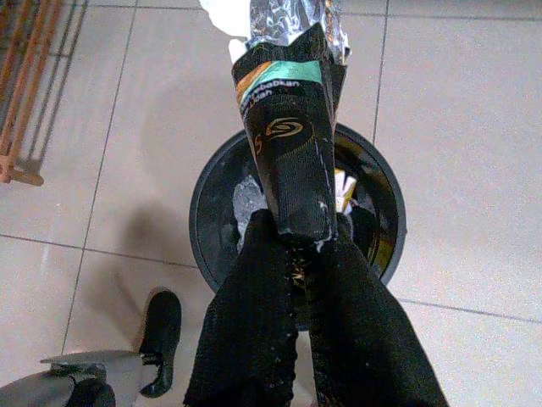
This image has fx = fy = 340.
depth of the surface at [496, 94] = 63.5 cm
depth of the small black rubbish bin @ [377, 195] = 45.1 cm
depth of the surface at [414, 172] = 63.9 cm
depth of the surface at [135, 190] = 71.5 cm
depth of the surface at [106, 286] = 69.3 cm
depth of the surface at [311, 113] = 10.0 cm
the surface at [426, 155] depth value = 64.0 cm
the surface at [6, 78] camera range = 79.5 cm
